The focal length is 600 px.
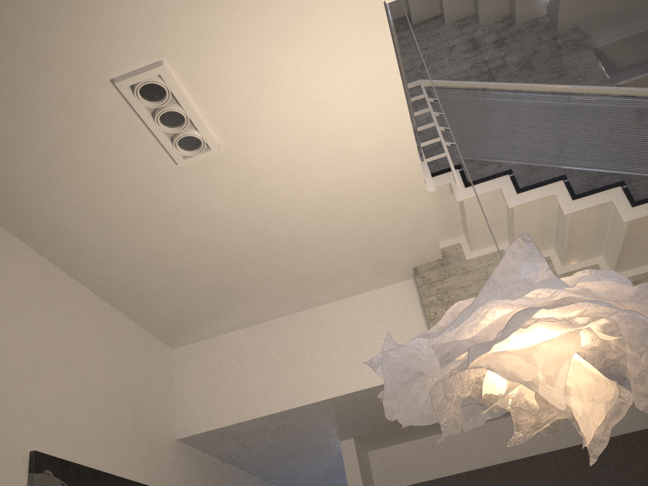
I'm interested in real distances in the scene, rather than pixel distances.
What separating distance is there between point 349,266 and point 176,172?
1685mm

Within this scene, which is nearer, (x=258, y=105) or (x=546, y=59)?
(x=258, y=105)

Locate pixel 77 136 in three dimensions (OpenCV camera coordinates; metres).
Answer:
(-1.27, -0.55, 3.15)

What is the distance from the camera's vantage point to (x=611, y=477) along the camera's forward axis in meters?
5.18

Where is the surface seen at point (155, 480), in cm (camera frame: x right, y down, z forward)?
(-125, 176, 435)

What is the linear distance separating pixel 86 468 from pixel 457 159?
147 inches

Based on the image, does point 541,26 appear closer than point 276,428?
No

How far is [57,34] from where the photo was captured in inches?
105

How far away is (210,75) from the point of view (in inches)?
117

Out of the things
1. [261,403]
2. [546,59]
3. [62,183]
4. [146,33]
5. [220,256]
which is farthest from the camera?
[546,59]

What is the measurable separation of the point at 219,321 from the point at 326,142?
2.16 metres

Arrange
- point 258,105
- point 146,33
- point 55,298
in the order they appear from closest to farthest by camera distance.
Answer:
1. point 146,33
2. point 258,105
3. point 55,298

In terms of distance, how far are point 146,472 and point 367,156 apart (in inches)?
108

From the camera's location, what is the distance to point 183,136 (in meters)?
3.23

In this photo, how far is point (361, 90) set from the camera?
127 inches

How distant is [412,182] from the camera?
3942 millimetres

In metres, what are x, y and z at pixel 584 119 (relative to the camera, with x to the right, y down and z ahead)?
(1.72, -0.81, 4.03)

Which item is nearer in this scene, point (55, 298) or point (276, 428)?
point (55, 298)

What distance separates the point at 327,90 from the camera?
3190 mm

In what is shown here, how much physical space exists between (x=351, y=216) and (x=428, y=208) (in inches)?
21.5

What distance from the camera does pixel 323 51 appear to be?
2.98m

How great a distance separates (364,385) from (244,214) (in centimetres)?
171

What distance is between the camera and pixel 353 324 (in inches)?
194
